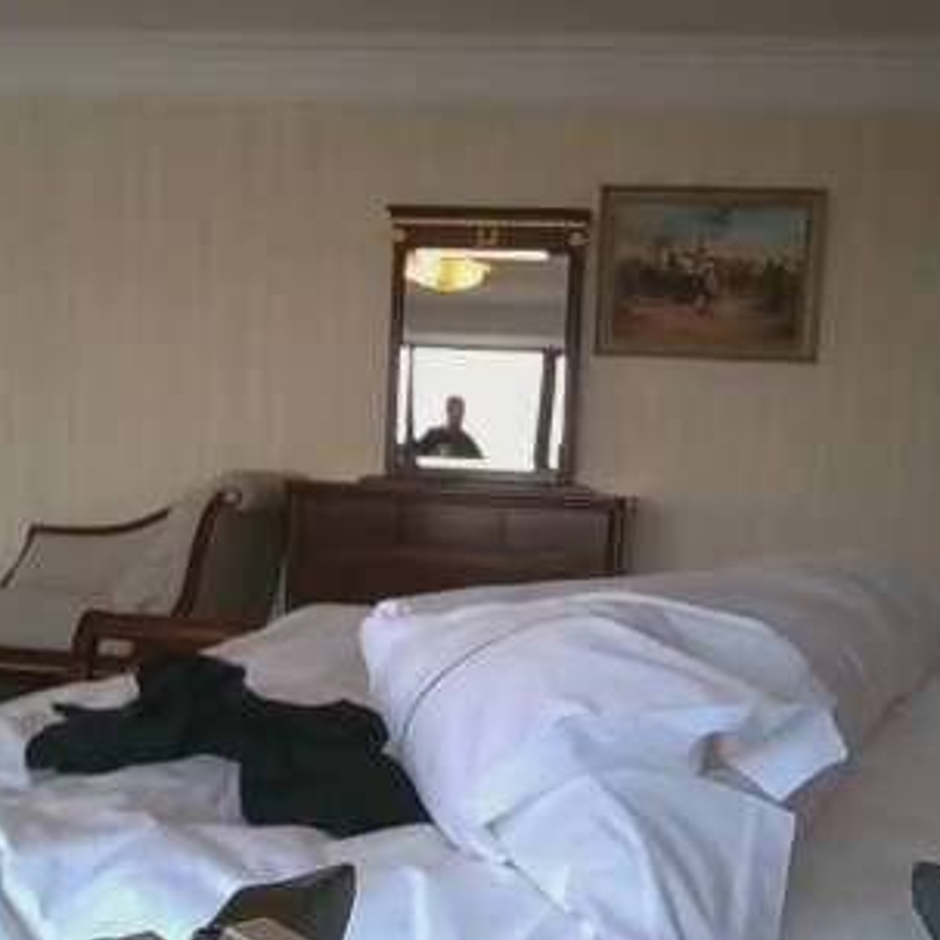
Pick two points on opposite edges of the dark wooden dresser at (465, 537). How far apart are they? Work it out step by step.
Actual size ~ 112.9 cm
Edges: (290, 544), (625, 531)
Apparent size = sqrt((625 - 290)**2 + (544 - 531)**2) = 335 px
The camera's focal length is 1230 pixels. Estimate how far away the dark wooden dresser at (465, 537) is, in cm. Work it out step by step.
Distance from the camera = focal length * actual size / apparent size = 1230 * 112.9 / 335 = 414.5 cm
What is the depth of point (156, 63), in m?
4.474
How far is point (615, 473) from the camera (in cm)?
444.7
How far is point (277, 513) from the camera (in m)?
4.170
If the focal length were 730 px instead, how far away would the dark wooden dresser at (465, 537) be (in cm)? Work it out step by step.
Distance from the camera = focal length * actual size / apparent size = 730 * 112.9 / 335 = 246.0 cm
